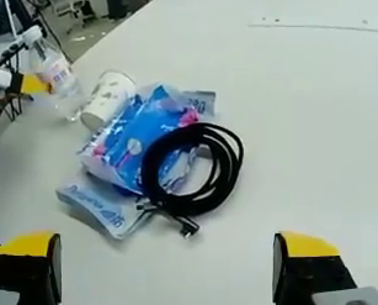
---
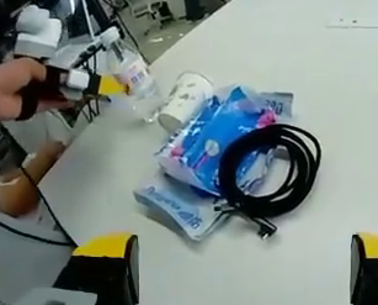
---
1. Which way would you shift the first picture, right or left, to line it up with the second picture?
right
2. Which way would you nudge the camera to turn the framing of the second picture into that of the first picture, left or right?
right
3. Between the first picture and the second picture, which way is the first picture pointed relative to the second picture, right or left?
right
